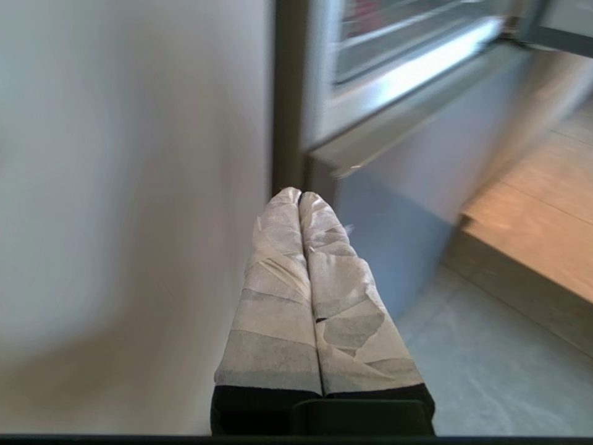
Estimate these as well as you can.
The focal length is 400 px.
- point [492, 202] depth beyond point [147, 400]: 110.9 centimeters
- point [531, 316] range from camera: 127.8 centimeters
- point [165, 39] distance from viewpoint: 28.0 centimeters
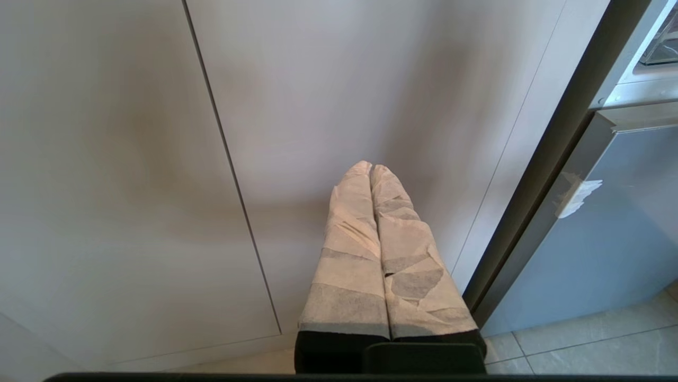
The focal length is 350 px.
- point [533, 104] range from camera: 53.6 centimeters
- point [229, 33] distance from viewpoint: 36.4 centimeters
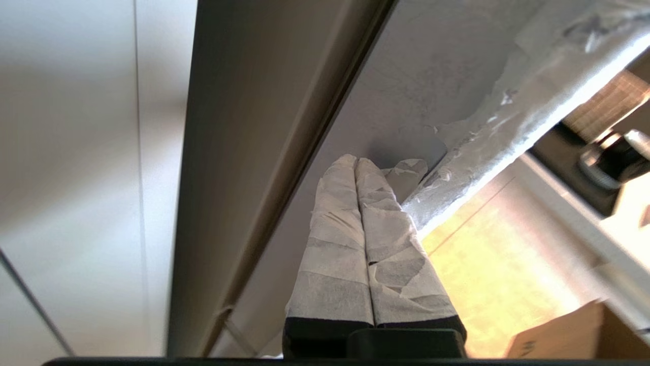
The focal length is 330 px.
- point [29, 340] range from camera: 22.8 centimeters
